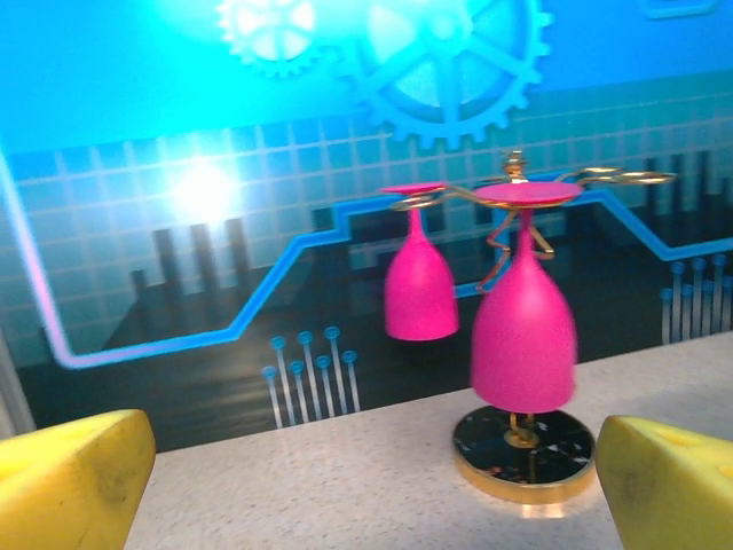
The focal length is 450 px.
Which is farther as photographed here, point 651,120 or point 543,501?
point 651,120

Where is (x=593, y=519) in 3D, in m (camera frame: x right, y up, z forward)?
(0.209, -0.226, 0.406)

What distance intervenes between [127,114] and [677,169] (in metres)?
0.740

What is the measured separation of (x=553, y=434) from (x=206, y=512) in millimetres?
392

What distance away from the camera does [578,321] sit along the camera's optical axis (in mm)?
668

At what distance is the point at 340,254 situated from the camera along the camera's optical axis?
58.7 centimetres

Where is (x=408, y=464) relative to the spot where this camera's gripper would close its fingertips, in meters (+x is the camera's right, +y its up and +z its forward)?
(0.047, -0.185, 0.420)

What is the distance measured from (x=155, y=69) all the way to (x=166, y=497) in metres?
0.491

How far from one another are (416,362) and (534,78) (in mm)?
415

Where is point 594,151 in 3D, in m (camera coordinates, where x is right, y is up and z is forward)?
(0.319, 0.171, 0.617)

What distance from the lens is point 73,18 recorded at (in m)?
0.475

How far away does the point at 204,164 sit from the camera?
1.752 ft

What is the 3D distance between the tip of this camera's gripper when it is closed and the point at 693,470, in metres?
0.055

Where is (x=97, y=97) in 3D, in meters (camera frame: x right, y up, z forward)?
(-0.303, 0.199, 0.497)

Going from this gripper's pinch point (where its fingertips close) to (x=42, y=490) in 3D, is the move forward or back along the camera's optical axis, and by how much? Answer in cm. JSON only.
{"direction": "back", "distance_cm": 2.8}

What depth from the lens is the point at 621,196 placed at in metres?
0.638

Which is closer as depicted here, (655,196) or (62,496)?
(62,496)

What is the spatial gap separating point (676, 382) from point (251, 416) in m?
0.582

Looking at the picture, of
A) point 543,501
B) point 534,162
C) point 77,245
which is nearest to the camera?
point 543,501

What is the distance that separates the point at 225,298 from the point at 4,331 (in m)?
0.265

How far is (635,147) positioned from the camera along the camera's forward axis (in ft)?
2.050

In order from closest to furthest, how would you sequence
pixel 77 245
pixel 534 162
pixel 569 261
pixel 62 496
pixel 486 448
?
pixel 62 496 < pixel 486 448 < pixel 77 245 < pixel 534 162 < pixel 569 261

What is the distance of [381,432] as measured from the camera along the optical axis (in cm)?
58.1

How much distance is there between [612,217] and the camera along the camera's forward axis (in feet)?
2.108

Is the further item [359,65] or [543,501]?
[359,65]

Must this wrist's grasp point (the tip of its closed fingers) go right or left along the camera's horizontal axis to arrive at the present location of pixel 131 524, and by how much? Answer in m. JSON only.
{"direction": "left", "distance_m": 0.047}

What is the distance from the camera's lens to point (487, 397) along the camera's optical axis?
36.0 cm
